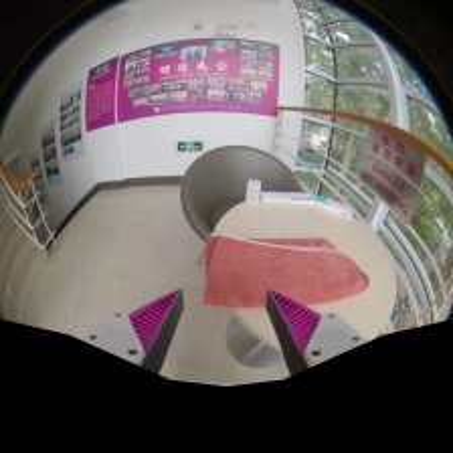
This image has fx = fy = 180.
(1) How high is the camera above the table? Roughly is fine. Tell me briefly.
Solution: It's 0.30 metres up.
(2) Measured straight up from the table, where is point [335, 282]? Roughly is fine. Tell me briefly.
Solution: Its height is 0.02 metres.
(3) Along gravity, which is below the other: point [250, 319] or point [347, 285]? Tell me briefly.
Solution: It's point [250, 319].
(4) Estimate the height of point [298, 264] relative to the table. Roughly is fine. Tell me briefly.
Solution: Its height is 0.02 metres.
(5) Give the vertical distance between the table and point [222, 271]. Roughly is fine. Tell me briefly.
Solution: It's 0.02 metres up.
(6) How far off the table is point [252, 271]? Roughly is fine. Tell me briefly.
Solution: Its height is 0.02 metres.
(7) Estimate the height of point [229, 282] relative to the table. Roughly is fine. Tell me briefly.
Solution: It's 0.02 metres up.
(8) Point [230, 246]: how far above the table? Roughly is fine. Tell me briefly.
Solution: Its height is 0.02 metres.
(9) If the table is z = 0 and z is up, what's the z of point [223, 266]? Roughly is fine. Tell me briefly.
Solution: Its height is 0.02 metres.
